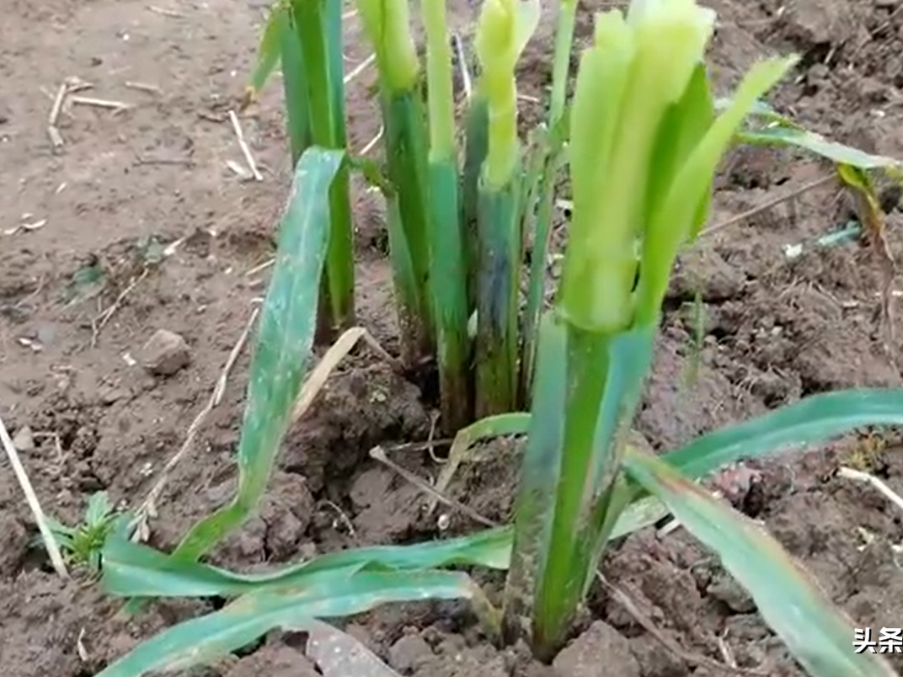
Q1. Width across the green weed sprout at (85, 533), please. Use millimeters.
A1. Just about 32 mm.

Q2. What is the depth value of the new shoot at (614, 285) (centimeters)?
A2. Estimated at 80.3 cm.

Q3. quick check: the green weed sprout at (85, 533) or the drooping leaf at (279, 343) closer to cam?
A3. The closer one is the drooping leaf.

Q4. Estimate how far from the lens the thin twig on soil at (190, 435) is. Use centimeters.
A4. Around 104.4 cm.

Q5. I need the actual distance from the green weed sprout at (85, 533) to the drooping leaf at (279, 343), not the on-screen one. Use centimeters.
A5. It comes to 18.2 cm.

